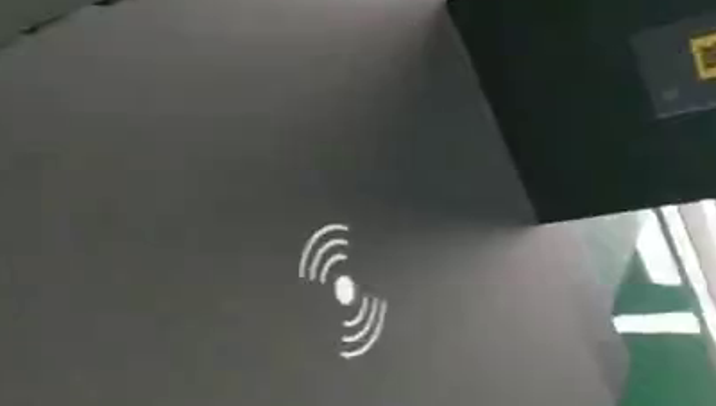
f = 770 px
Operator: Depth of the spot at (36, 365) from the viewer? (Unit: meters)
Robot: About 0.220 m
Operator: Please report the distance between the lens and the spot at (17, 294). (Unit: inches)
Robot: About 8.7 in
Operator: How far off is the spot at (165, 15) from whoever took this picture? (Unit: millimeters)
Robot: About 285 mm
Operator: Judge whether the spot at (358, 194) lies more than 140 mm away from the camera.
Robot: Yes
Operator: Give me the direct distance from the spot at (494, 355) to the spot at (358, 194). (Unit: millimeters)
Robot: About 126 mm
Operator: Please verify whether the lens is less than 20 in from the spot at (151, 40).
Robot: Yes
